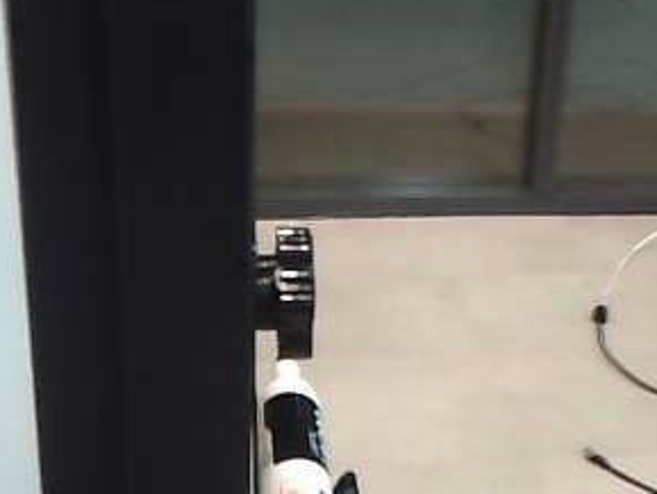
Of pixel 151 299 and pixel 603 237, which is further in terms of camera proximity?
pixel 603 237

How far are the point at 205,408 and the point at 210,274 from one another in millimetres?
24

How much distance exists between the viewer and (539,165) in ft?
7.609

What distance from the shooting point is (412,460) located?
1581 mm

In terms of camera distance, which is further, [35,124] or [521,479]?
[521,479]

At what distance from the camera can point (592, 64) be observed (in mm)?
2244

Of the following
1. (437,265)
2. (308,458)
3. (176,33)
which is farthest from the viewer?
(437,265)

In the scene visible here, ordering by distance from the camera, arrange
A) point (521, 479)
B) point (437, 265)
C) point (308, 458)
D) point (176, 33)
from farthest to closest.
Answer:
point (437, 265), point (521, 479), point (308, 458), point (176, 33)

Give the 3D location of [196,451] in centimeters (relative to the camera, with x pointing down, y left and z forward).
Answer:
(3.4, 2.2, 17.3)

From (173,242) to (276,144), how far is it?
2.141 metres

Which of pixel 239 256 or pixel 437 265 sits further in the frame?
pixel 437 265

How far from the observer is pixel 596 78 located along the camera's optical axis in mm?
2260

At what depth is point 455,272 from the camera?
2.162m

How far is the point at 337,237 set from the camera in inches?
90.22

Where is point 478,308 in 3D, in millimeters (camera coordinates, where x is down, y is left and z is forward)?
(121, -295, 2022)

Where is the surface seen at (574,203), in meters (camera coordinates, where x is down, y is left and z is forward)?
(-0.100, -0.569, 2.364)

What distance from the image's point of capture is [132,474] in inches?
6.88

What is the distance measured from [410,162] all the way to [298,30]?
39.4 centimetres

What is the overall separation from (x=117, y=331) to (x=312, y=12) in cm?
207.0

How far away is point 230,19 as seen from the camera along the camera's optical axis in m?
0.142

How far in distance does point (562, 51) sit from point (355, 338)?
81.2 centimetres

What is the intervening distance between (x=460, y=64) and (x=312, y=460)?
2.094 meters

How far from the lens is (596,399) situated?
1.743 metres
